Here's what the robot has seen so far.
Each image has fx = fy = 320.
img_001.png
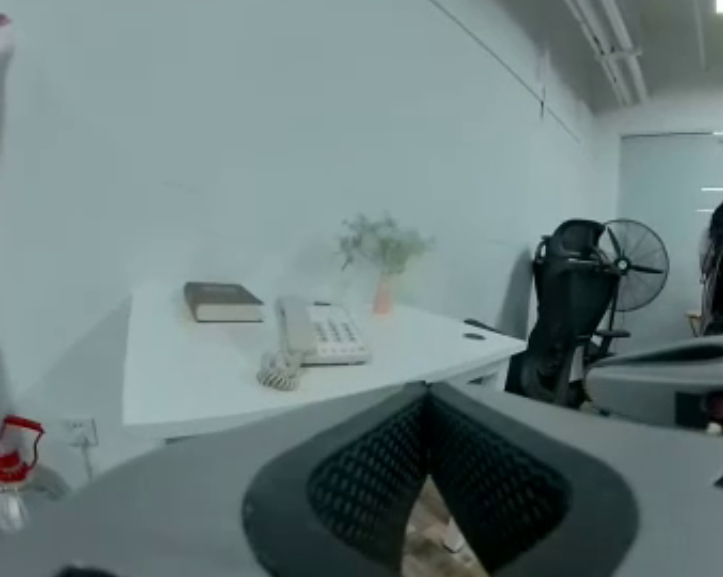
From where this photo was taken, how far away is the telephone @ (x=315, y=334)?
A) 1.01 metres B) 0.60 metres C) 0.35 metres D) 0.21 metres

B

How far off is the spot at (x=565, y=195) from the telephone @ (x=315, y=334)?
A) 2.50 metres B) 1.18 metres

A

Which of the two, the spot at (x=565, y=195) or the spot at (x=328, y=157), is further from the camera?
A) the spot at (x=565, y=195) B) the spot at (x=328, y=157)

A

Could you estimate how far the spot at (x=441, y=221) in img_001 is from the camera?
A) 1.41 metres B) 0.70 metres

A

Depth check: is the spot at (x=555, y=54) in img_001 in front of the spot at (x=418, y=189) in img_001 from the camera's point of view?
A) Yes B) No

B

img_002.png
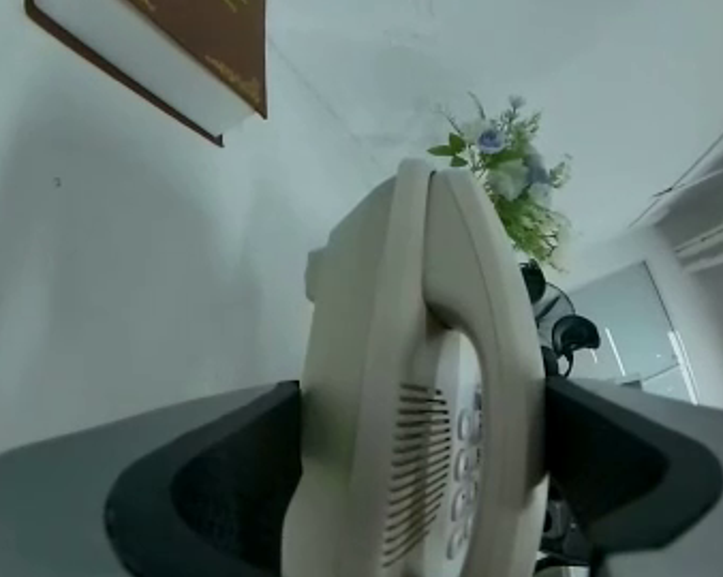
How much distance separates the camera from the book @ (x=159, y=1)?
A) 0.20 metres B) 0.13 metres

B

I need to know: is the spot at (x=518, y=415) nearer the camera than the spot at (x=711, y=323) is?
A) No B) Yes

B

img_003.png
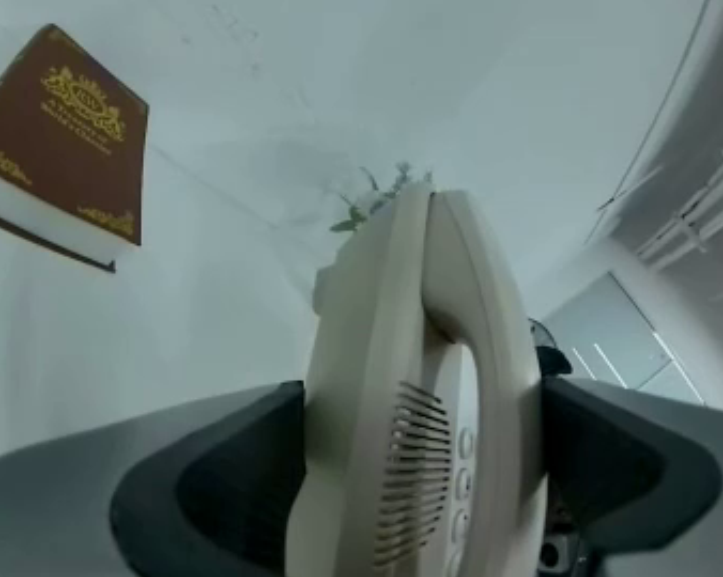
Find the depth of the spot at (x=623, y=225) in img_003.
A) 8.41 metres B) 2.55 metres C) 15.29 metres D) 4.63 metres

B

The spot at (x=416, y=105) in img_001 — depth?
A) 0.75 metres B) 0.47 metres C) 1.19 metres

C

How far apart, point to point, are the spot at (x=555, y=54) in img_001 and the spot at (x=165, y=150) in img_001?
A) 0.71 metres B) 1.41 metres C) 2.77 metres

C

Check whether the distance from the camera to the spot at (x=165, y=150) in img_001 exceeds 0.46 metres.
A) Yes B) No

A

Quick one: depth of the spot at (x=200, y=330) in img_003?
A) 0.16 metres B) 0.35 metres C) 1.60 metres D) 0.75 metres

B

